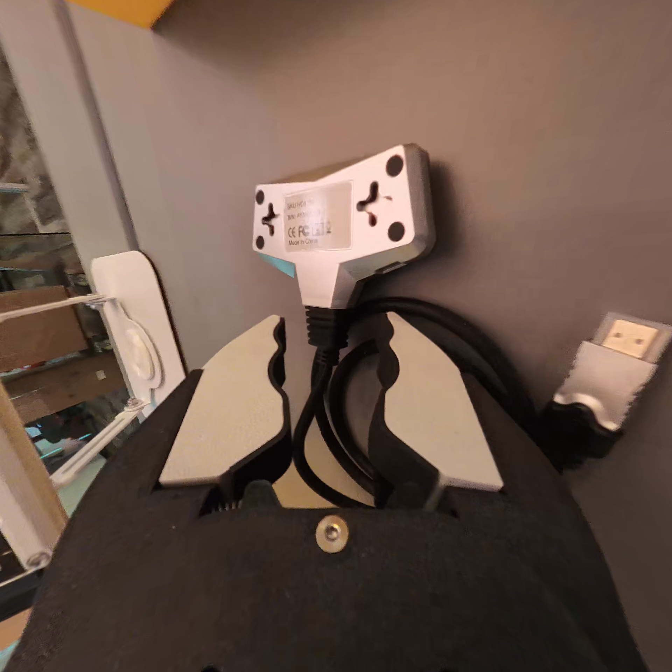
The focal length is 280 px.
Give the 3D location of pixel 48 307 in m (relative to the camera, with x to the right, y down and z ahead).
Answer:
(-0.253, -0.025, 0.248)

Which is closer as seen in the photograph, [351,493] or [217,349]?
[351,493]

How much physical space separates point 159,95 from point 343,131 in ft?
0.496

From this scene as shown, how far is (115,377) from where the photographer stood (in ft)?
8.816

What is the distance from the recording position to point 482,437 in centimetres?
7.1

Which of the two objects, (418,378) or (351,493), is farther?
(351,493)

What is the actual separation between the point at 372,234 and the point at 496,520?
9.6 centimetres

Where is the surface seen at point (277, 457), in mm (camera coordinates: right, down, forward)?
(-15, 31, 71)

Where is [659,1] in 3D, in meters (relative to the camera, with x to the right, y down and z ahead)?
(0.084, -0.087, 0.073)

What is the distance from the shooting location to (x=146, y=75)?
0.191 metres

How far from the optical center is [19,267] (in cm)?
255.9

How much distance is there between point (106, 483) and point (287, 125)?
164 millimetres

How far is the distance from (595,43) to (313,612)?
0.152m

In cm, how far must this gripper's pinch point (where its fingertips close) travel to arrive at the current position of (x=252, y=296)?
8.2

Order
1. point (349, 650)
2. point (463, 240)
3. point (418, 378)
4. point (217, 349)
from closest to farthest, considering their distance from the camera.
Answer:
point (349, 650) → point (418, 378) → point (463, 240) → point (217, 349)

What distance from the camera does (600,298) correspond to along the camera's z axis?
9.7 cm

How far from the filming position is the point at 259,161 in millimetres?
160

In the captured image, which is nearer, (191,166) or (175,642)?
(175,642)

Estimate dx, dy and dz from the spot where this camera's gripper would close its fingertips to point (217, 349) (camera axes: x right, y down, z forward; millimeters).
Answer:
(-102, 21, 103)

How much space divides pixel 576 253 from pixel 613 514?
107mm

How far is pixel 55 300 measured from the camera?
2189 mm

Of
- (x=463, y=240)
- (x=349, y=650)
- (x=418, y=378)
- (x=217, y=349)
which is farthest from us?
(x=217, y=349)

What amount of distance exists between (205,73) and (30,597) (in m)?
0.390

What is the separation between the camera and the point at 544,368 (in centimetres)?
11.3

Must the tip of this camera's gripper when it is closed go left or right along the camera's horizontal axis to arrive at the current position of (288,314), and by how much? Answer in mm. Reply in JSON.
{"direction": "left", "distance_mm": 30}

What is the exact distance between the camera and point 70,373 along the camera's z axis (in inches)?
95.44

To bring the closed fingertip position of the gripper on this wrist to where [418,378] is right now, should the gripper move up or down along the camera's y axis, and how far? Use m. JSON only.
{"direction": "down", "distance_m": 0.022}
